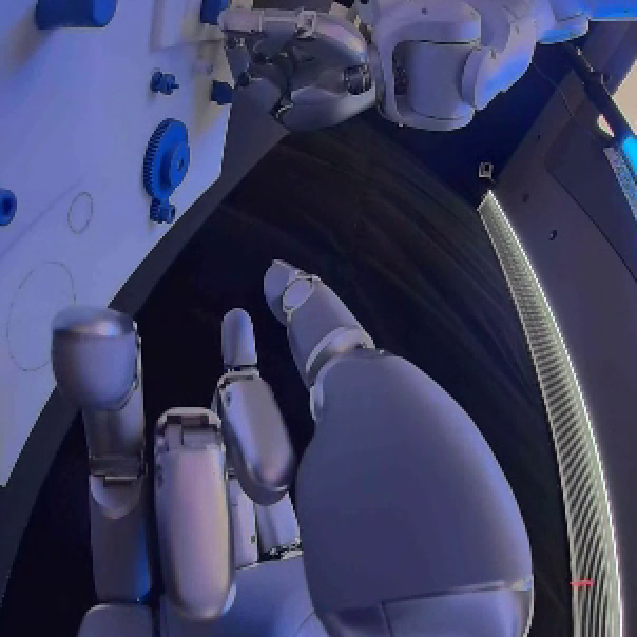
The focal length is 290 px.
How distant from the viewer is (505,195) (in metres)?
2.51

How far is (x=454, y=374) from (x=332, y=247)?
0.60 m

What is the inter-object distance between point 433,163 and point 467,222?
0.73 meters

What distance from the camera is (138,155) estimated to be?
19.4 cm

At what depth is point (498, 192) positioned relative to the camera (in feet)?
8.61

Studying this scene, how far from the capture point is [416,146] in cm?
266.7

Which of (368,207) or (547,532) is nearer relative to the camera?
(547,532)

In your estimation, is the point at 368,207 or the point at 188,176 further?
the point at 368,207

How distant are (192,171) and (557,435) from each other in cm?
166.7

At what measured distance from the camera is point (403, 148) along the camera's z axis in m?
2.68

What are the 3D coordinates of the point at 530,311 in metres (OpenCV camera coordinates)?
(1.414, -0.105, 1.626)

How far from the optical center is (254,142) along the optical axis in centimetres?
49.7

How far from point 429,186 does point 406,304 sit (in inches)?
62.35

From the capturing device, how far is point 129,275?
24.4cm

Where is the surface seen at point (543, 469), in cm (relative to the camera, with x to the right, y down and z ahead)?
(103.7, 48.7, 97.9)

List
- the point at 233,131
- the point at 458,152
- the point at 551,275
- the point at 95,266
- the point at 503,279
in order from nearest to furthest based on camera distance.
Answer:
the point at 95,266, the point at 233,131, the point at 551,275, the point at 503,279, the point at 458,152

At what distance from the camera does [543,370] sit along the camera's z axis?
134.9 cm

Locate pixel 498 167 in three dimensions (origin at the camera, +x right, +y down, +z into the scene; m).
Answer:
(1.913, -1.381, 2.647)

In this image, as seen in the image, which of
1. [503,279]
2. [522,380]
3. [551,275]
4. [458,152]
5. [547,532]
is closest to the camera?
[547,532]

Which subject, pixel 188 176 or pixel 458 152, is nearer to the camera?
pixel 188 176

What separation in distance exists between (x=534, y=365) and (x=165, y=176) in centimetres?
190.2

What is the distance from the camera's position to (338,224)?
47.49 inches

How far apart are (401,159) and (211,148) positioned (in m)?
2.43
